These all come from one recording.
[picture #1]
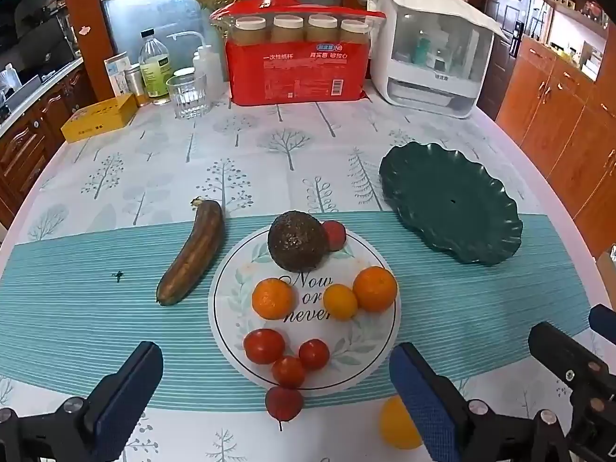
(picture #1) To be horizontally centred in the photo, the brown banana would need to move right.
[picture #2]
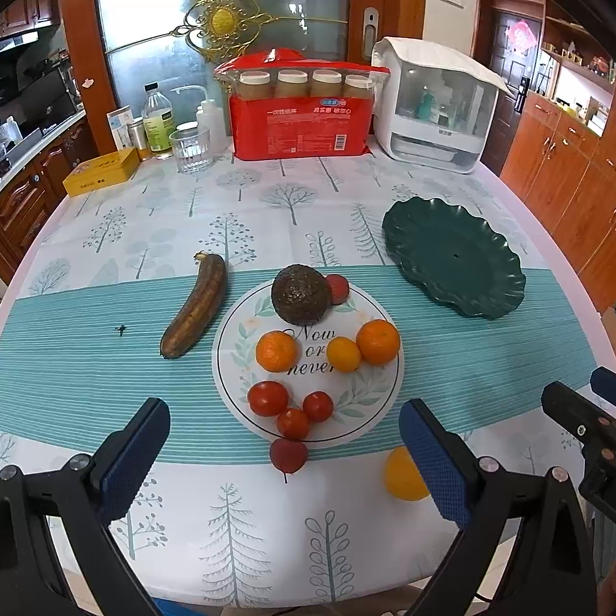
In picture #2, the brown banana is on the left.
